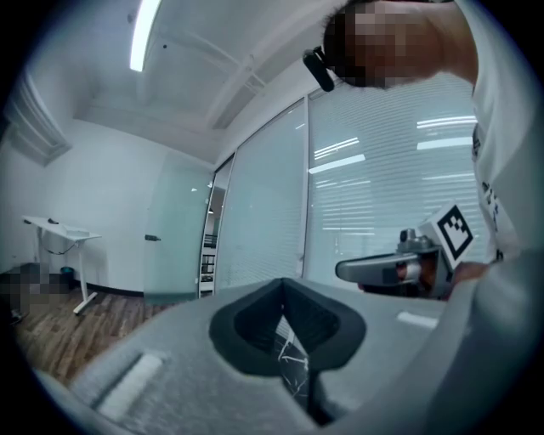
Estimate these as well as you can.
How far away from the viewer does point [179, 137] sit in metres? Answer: ~1.84 m.
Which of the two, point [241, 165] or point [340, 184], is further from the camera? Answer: Point [241, 165].
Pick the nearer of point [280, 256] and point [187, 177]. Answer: Point [280, 256].
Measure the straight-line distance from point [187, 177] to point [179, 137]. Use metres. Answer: ~0.88 m.
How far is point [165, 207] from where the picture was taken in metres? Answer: ~1.58 m.
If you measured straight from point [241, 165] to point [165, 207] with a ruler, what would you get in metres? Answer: ~1.38 m.
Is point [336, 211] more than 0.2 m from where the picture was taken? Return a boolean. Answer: True
